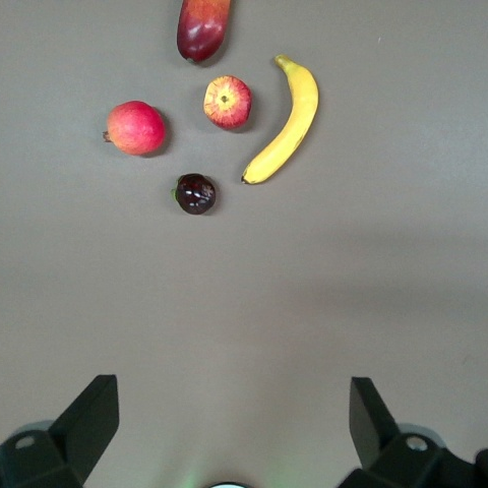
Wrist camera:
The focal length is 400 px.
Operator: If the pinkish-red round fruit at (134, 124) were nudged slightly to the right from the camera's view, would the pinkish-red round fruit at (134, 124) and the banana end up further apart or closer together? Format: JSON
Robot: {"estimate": "closer together"}
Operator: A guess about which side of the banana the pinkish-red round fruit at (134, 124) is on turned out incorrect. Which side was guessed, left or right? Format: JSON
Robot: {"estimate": "right"}
